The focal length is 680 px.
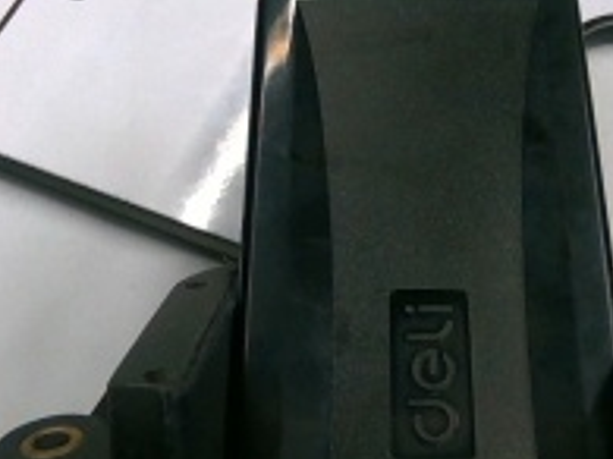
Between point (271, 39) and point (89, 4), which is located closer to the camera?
point (271, 39)

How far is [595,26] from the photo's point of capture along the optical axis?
144 millimetres

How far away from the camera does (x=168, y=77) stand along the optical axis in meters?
0.144

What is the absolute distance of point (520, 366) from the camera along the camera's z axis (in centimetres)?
7.5

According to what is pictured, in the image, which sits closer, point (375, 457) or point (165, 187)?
point (375, 457)

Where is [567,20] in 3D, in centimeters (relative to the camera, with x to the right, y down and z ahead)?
(3.5, -2.8, 9.2)

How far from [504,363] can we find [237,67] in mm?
92

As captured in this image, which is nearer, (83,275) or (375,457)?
(375,457)

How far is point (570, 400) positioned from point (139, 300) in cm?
7.8

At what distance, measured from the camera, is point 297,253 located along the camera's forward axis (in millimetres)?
82

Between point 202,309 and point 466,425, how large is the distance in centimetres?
3.3

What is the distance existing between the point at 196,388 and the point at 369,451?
20 millimetres

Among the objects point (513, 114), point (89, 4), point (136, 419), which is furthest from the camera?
point (89, 4)

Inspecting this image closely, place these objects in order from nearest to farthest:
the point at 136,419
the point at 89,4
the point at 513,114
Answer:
the point at 136,419 < the point at 513,114 < the point at 89,4

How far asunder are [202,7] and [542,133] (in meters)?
0.091

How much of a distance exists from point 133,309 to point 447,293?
0.215 ft

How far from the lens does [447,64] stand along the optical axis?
90 mm

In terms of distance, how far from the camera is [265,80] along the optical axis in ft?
0.301

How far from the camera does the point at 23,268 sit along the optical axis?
12.8 centimetres

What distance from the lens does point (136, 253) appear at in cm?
12.8

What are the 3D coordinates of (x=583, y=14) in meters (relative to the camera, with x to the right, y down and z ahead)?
(0.060, -0.047, 0.147)

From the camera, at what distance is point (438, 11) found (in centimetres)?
9.3

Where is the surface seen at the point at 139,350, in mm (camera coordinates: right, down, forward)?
(-17, 13, 73)
